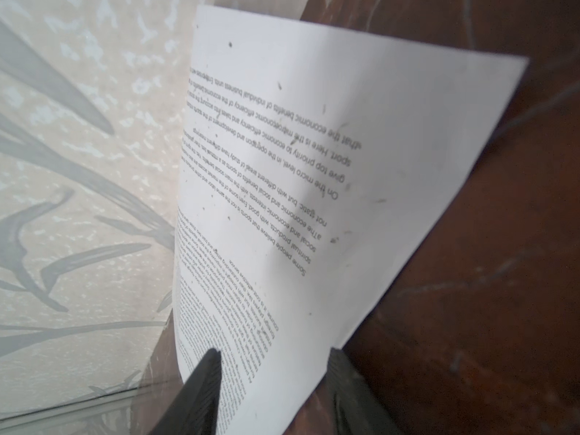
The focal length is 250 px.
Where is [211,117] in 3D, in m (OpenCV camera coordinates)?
(-0.052, -0.061, 0.158)

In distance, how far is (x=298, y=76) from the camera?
109 millimetres

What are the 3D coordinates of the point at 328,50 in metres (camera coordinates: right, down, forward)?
(0.015, -0.063, 0.101)

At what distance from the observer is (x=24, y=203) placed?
0.631ft

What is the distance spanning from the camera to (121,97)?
6.50 inches

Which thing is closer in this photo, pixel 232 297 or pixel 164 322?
pixel 232 297

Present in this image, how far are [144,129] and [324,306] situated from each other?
18.2 centimetres

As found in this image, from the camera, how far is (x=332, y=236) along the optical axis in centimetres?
10.3

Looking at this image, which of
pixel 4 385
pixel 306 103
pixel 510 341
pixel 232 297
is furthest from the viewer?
pixel 4 385

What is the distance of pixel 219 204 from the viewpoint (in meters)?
0.168

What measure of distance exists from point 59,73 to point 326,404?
0.228 meters

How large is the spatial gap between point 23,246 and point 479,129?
13.71 inches

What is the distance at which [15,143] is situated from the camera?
0.529ft

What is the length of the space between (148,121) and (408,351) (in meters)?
0.209

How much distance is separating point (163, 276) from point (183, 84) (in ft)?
0.802

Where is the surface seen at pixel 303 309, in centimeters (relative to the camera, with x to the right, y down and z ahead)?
(0.6, 4.0, 11.5)

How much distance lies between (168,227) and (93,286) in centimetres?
13.7

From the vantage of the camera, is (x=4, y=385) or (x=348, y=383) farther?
(x=4, y=385)

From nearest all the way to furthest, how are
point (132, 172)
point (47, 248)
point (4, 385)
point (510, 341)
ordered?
point (510, 341)
point (132, 172)
point (47, 248)
point (4, 385)

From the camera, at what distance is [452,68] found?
75 mm

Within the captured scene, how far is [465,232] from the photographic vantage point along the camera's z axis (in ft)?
0.230

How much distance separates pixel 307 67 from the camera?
0.106 metres

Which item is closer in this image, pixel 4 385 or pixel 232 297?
pixel 232 297
